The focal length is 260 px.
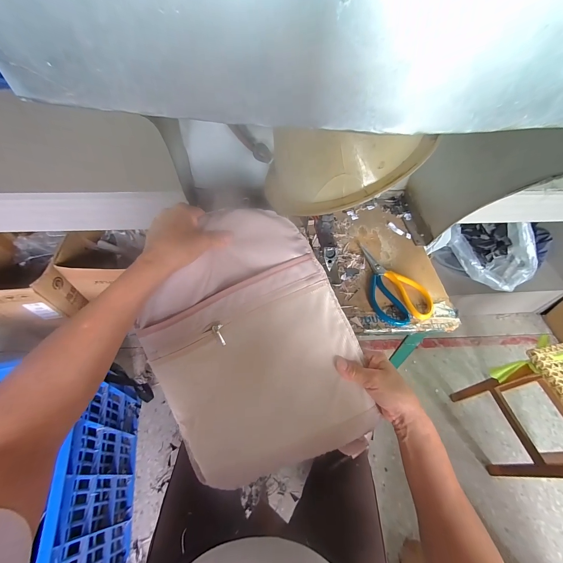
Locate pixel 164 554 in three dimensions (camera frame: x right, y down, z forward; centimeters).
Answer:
(-18.8, 44.0, 41.7)

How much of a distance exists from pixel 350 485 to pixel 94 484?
69.0 centimetres

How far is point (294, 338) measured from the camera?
0.362 metres

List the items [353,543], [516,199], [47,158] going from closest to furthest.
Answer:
[353,543], [516,199], [47,158]

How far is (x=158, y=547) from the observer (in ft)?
1.422

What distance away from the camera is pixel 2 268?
970 mm

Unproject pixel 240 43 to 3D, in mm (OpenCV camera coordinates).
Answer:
(-19, -111, 121)

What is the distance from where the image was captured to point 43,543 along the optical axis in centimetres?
50.0

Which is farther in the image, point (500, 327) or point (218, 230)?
point (500, 327)

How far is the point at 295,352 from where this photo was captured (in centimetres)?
36.1

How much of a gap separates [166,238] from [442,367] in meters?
1.374

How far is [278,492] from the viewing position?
908 mm

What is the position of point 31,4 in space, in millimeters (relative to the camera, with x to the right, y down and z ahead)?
(-110, -122, 114)

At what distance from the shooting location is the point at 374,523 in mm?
477

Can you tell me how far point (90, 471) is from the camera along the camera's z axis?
0.703 metres

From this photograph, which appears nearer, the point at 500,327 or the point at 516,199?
the point at 516,199

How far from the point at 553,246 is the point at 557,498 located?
3.418ft

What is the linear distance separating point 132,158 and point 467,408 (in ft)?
6.629

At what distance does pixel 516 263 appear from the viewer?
1.010 m

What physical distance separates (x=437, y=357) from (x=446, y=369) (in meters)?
0.063

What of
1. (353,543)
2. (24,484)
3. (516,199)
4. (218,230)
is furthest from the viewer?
(516,199)

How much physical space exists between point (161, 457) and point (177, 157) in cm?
105.0

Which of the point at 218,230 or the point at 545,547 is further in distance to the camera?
the point at 545,547
